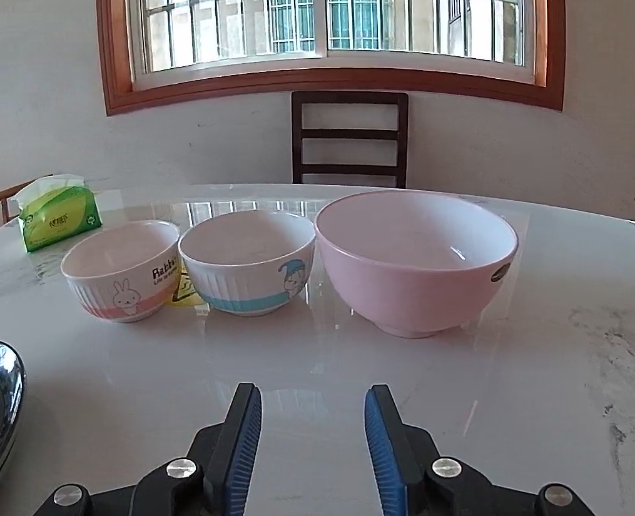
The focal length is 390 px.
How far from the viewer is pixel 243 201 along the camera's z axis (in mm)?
593

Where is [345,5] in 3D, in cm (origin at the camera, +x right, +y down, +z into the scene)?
(9.9, -88.1, 112.5)

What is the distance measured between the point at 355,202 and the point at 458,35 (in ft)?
3.874

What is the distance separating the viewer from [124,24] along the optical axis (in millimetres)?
1109

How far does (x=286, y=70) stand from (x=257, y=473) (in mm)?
1131

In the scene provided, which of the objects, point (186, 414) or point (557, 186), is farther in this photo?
point (557, 186)

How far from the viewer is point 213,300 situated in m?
0.293

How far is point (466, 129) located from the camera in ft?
3.511

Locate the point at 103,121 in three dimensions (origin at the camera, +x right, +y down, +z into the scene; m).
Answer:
(-0.790, -0.530, 1.220)

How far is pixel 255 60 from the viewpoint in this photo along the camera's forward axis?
119.5 centimetres

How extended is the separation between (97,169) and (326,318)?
1379 mm

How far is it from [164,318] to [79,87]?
4.430 feet

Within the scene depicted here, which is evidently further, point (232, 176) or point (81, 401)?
point (232, 176)

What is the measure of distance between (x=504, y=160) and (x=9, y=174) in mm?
2055

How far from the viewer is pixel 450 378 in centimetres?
24.5

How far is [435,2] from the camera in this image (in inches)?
42.57

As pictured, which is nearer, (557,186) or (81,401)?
(81,401)

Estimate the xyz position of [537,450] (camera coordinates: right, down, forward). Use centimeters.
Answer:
(13.4, 11.1, 18.3)

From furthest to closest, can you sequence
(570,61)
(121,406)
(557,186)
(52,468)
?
(557,186) → (570,61) → (121,406) → (52,468)

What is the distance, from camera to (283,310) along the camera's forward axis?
324 millimetres

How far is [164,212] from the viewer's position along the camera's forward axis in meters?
0.572

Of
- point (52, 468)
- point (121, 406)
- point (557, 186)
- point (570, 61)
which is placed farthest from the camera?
point (557, 186)

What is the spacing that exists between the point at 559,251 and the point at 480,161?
77.6cm
